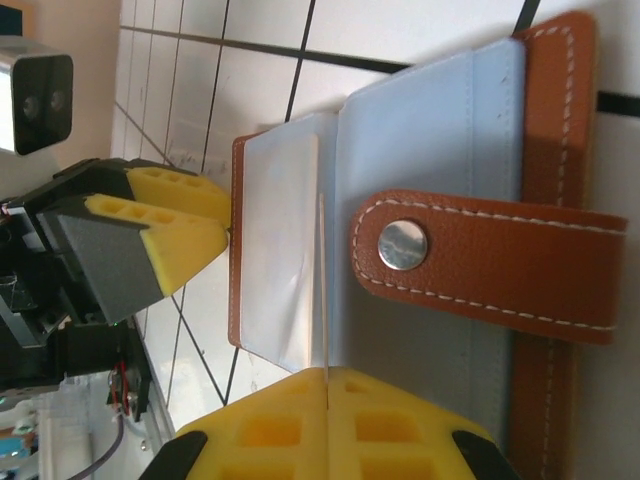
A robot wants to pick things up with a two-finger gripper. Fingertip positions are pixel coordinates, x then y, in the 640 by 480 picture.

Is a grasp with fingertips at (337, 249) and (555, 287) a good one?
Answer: No

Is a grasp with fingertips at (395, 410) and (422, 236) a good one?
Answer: No

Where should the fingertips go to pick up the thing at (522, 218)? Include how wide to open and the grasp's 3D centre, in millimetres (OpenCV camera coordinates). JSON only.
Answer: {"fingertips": [[481, 362], [519, 138]], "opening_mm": 44, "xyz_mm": [35, 2, 76]}

